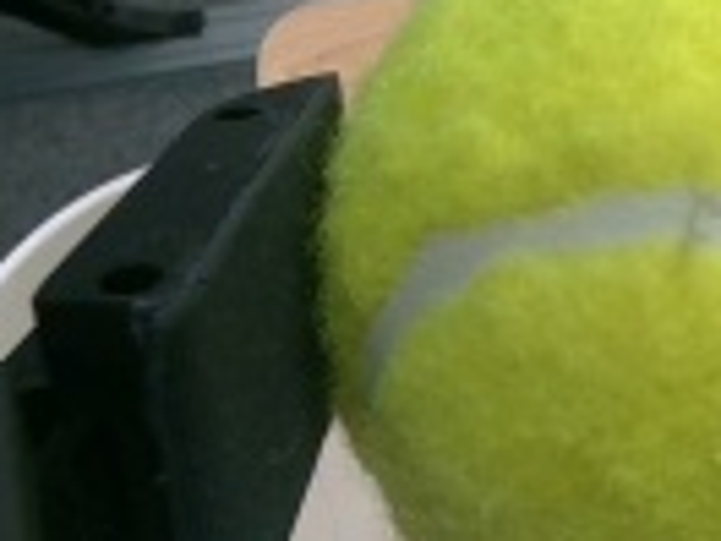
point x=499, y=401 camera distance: 0.08 metres.
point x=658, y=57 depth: 0.08 metres.
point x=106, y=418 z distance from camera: 0.08 metres.
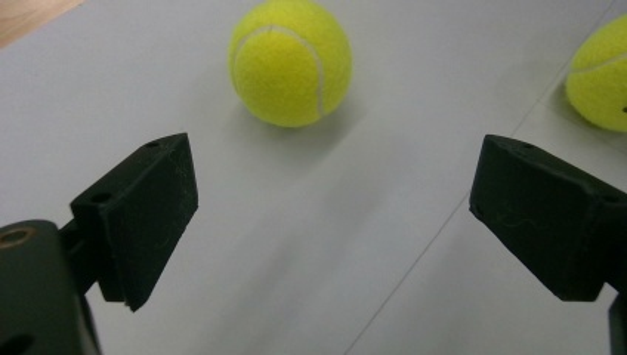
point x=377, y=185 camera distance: 0.18 metres.
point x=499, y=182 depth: 0.09 metres.
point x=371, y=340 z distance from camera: 0.15 metres.
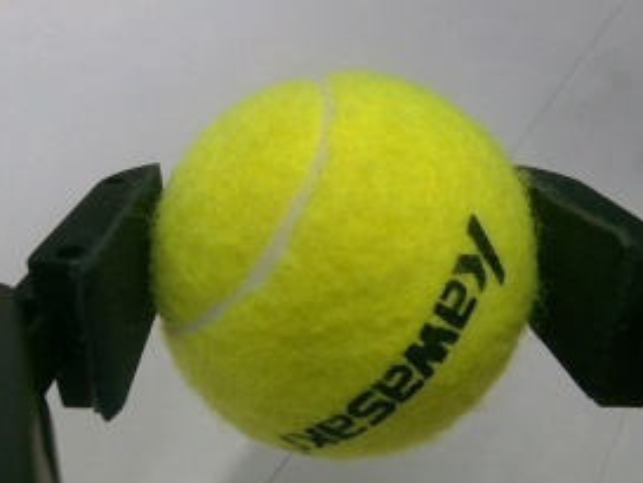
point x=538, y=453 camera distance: 0.18 metres.
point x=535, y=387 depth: 0.20 metres.
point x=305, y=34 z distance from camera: 0.31 metres.
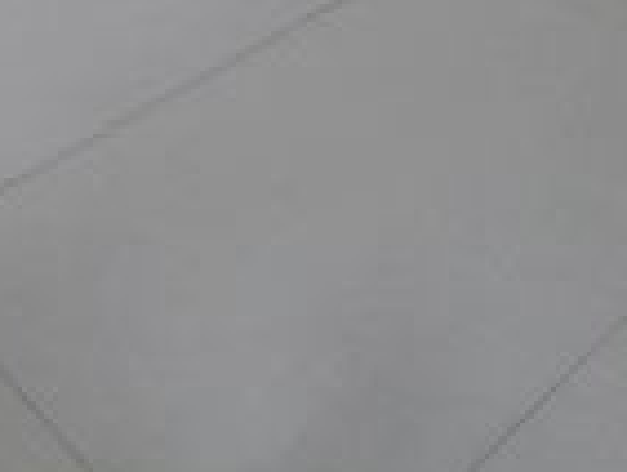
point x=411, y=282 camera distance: 0.17 metres.
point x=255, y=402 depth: 0.15 metres.
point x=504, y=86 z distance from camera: 0.21 metres.
